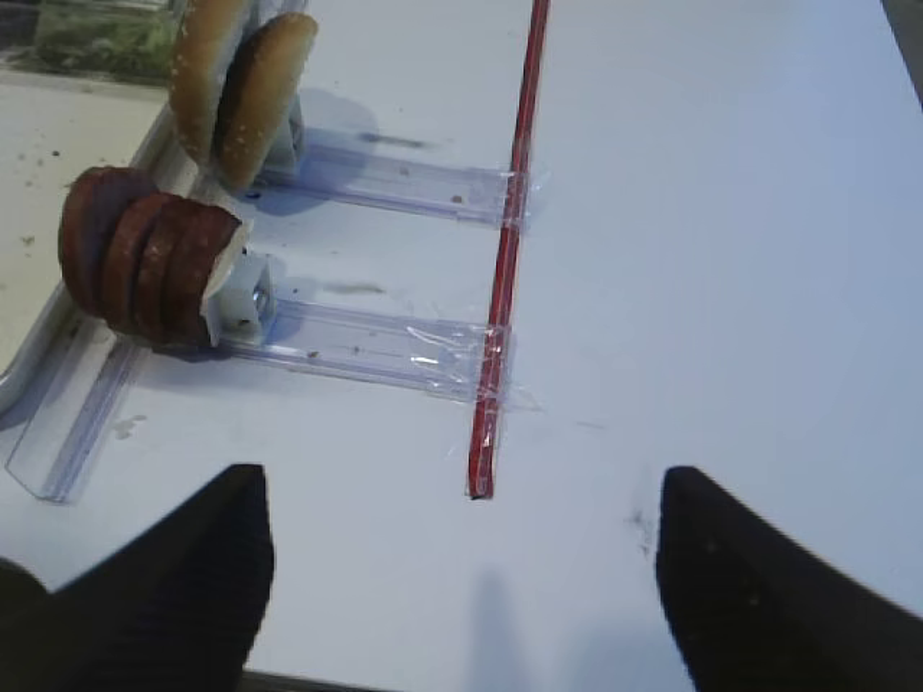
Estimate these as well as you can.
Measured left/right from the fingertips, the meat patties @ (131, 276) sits 5.1 in to the left.
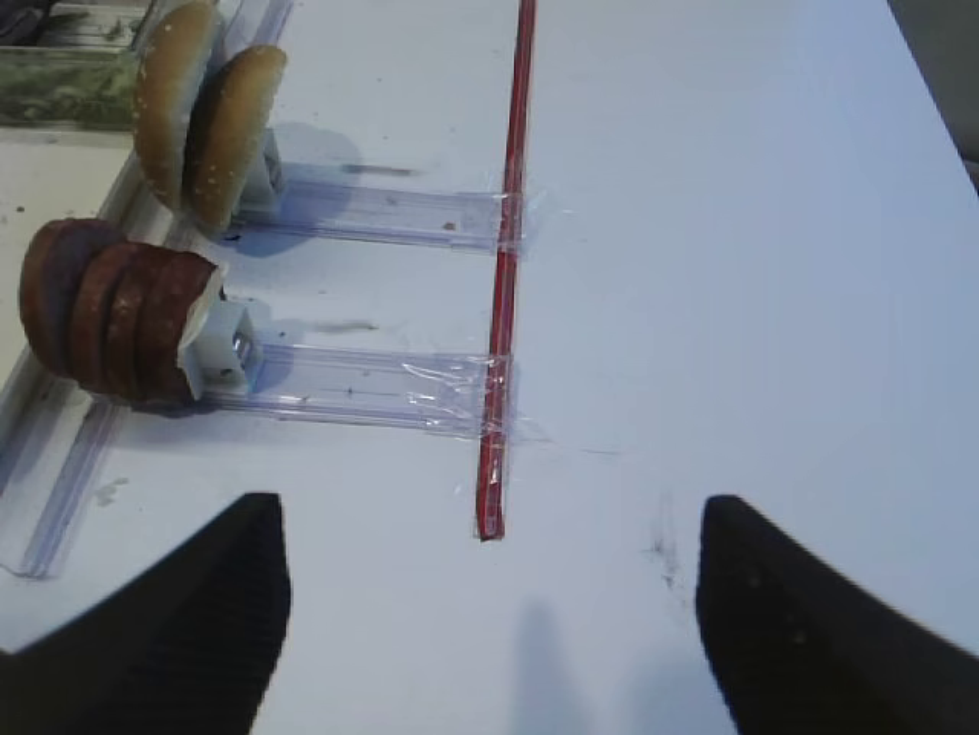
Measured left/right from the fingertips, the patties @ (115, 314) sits 5.5 in to the left.
